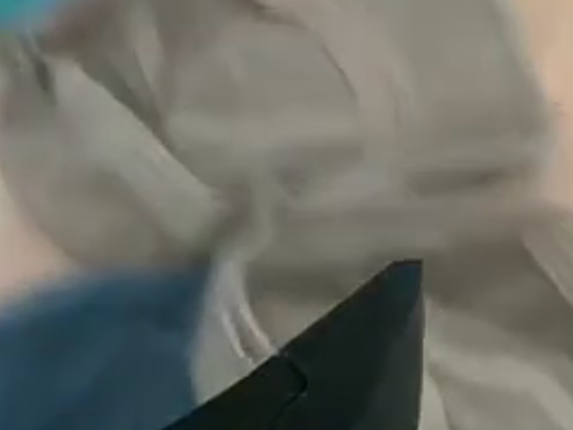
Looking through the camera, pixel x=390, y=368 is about 8 centimetres away.
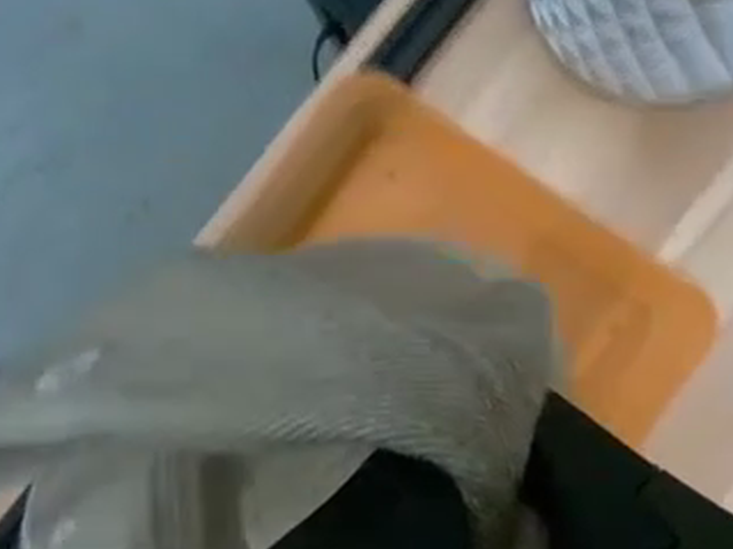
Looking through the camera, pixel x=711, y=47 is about 28 centimetres away.
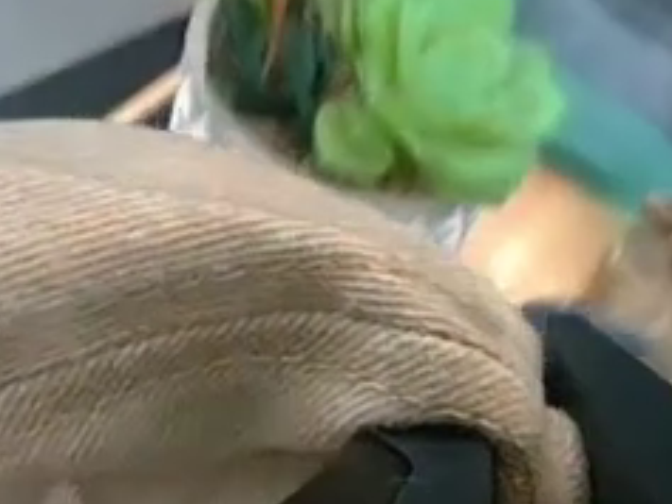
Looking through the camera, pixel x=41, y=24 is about 153 centimetres away.
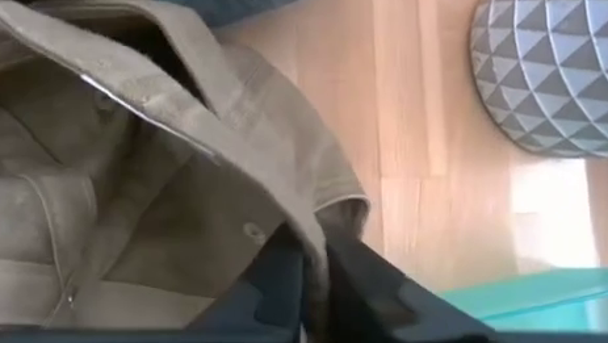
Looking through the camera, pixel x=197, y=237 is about 16 centimetres away.
